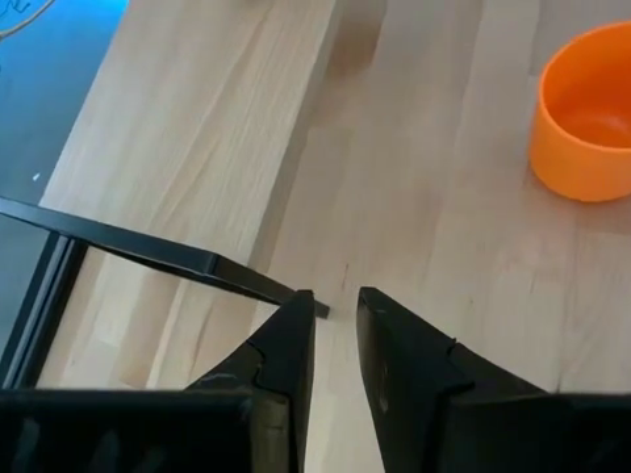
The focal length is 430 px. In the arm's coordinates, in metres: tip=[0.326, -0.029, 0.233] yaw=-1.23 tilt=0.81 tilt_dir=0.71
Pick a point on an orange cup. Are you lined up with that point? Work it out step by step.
Orange cup: at (621, 113)
Where the gripper would land if it went straight down: (417, 382)
Offset right in the image ≈ 0.163 m
Offset up in the image ≈ 0.177 m
Image right, in the arm's axes = (cos(yaw), sin(yaw)) = (cos(-1.23), sin(-1.23)) = (0.334, -0.942)
Image up, in the arm's axes = (-sin(yaw), cos(yaw)) = (0.942, 0.334)
Move = offset right × image right + offset up × image up = 0.163 × (0.334, -0.942) + 0.177 × (0.942, 0.334) = (0.221, -0.094) m
New position = tip + move = (0.326, -0.029) + (0.221, -0.094) = (0.547, -0.123) m
Distance to move = √(0.221² + (-0.094)²) = 0.240 m
Lined up (within 0.02 m)? 0.240 ≥ 0.02, so no
